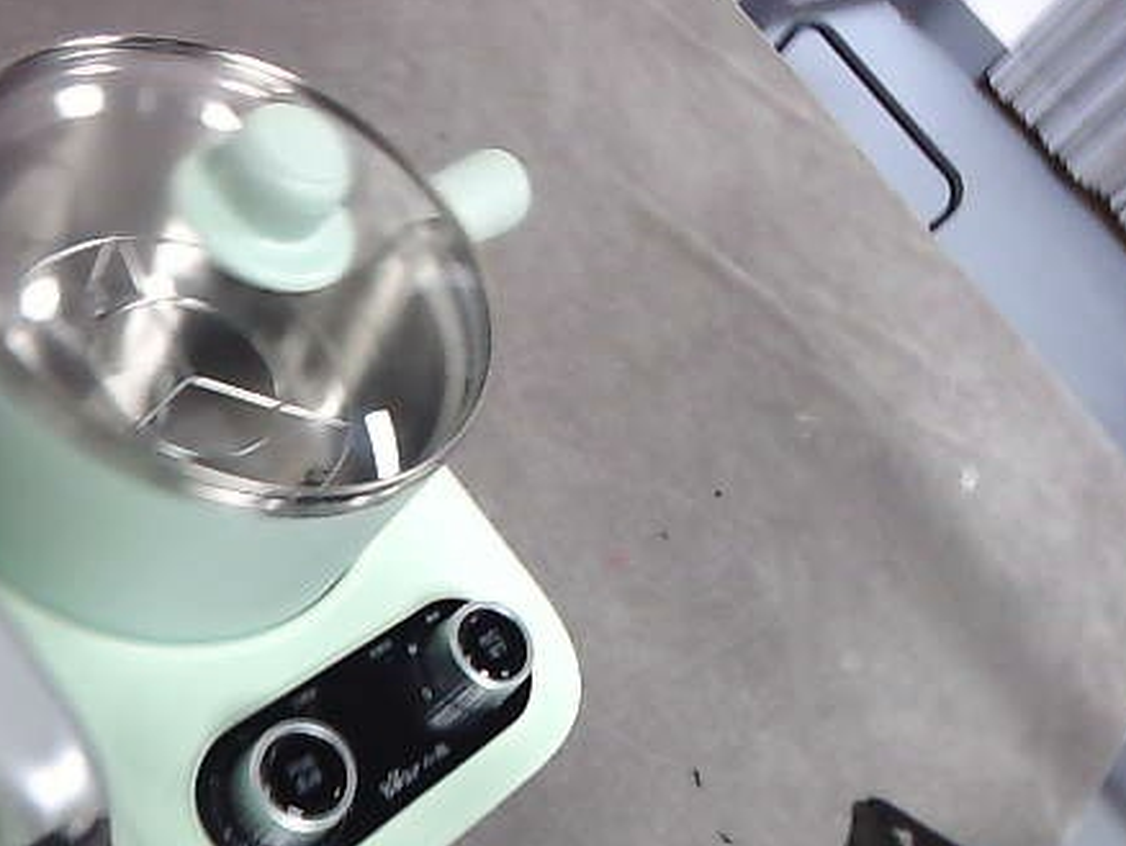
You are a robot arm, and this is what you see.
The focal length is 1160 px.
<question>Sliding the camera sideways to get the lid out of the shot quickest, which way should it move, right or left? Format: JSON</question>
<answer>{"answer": "right"}</answer>
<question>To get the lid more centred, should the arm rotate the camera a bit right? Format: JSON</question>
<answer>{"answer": "no"}</answer>
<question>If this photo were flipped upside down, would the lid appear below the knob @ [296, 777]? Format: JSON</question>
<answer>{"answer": "yes"}</answer>
